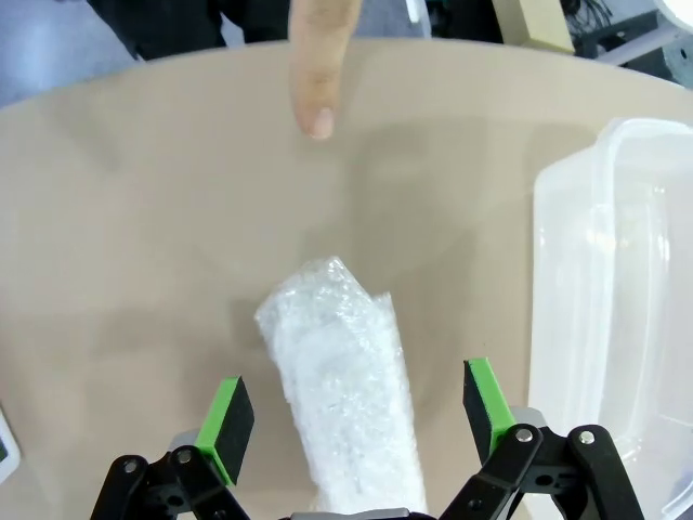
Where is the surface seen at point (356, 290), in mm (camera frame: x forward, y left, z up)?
(175, -3, -11)

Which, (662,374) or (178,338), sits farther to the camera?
(662,374)

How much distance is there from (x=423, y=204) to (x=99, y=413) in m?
0.278

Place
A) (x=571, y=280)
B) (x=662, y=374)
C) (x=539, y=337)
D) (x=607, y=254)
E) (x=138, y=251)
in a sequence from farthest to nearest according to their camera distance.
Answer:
(x=662, y=374)
(x=539, y=337)
(x=138, y=251)
(x=571, y=280)
(x=607, y=254)

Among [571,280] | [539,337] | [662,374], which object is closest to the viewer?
[571,280]

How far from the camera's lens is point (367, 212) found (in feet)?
0.814

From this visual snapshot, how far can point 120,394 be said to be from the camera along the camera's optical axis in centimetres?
23.8

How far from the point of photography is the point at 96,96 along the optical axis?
0.703ft

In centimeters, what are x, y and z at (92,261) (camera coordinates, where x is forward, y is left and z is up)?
(22.6, 17.4, 0.3)

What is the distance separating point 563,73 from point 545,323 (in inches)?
7.79

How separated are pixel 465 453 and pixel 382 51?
0.993 feet

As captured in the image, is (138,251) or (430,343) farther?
(430,343)

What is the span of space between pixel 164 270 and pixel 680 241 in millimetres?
425

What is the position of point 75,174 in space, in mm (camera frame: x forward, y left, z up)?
(218, 188, 63)

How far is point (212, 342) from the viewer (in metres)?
0.243

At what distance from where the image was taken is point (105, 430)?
9.38 inches

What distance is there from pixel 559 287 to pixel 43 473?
437 mm

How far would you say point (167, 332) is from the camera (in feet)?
0.782

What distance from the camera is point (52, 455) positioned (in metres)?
0.233

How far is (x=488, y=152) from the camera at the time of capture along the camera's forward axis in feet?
0.835

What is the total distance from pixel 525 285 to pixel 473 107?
132mm

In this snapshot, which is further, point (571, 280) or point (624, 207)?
point (624, 207)

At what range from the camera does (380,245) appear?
25.1cm
